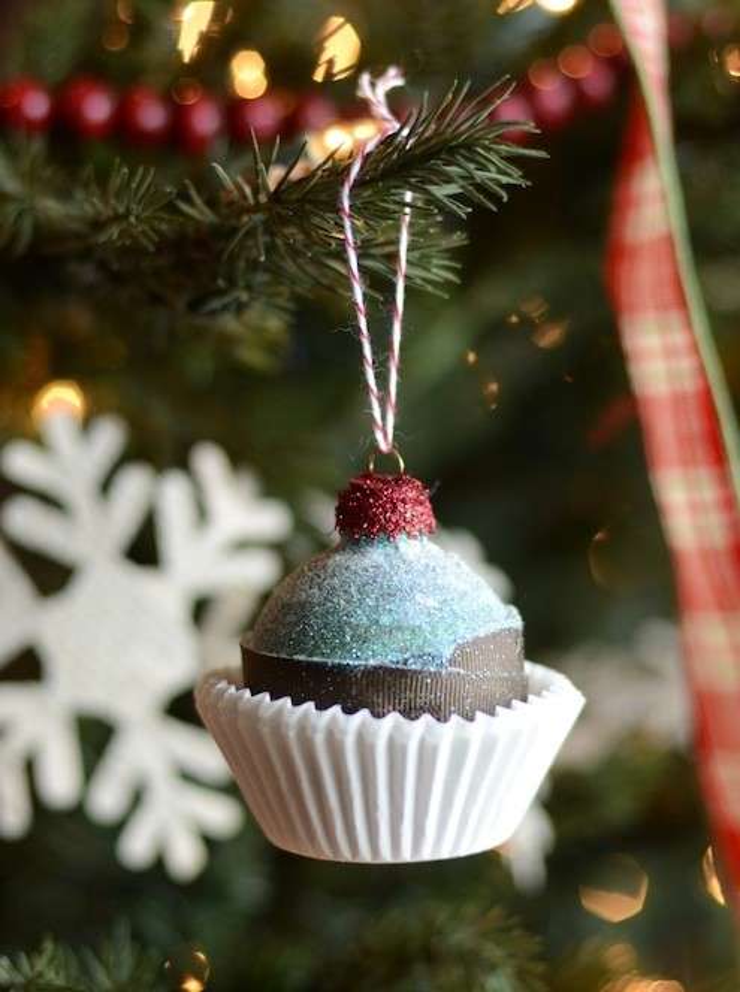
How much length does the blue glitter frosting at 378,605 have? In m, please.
~0.05 m
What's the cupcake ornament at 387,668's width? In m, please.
~0.08 m
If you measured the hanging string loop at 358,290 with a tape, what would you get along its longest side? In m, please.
~0.08 m
